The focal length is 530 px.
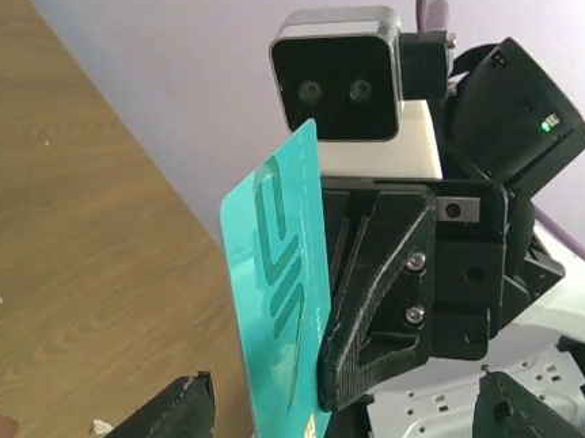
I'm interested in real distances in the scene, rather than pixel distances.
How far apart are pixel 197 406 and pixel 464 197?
0.140 meters

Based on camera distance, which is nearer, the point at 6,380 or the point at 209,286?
the point at 6,380

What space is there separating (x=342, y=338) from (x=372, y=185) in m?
0.072

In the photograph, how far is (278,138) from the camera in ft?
2.477

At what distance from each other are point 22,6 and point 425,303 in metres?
0.744

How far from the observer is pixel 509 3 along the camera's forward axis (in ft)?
2.065

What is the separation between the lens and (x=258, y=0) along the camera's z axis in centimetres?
71.6

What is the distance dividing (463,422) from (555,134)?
0.995 ft

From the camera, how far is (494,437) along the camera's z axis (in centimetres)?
8.2

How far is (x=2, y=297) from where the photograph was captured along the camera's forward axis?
0.454m

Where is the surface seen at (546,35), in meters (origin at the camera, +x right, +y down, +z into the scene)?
(0.312, -0.226, 0.627)

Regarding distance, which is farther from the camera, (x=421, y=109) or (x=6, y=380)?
(x=6, y=380)

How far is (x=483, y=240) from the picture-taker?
198mm

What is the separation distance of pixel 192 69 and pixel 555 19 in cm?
48.5

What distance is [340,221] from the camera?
0.587 ft

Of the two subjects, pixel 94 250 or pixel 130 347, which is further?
pixel 94 250

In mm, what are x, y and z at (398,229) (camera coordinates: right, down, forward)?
(34, 3, 171)

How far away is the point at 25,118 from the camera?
604 millimetres

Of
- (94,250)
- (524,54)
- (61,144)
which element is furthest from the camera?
(61,144)

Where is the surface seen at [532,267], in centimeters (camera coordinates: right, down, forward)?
(14.2, 2.9, 30.3)

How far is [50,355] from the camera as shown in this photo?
1.501 ft

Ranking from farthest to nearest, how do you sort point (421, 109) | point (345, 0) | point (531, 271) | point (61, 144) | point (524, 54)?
1. point (345, 0)
2. point (61, 144)
3. point (531, 271)
4. point (524, 54)
5. point (421, 109)

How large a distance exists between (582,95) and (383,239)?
59.5 cm
